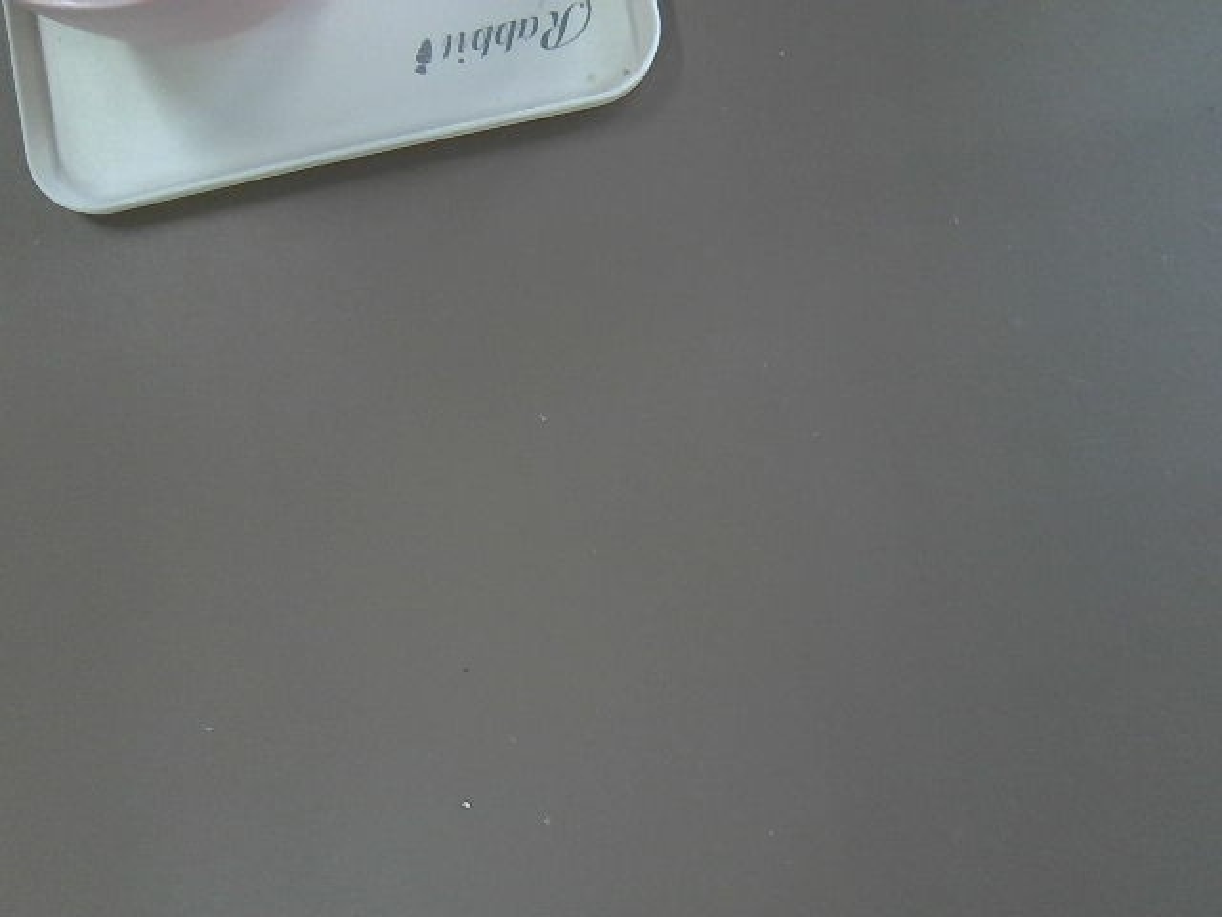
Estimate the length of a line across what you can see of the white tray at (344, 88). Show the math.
True size ≈ 27.9 cm
Opposite edges: (18, 107), (590, 107)
Size in pixels = 590 - 18 = 572 px
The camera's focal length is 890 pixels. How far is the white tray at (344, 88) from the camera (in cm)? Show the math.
Depth = focal length × true size / size in pixels = 890 × 27.9 / 572 = 43.4 cm
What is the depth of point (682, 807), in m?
0.403
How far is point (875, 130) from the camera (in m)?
0.412
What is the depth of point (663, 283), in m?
0.414
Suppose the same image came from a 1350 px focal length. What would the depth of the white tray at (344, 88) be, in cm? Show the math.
Depth = focal length × true size / size in pixels = 1350 × 27.9 / 572 = 65.8 cm
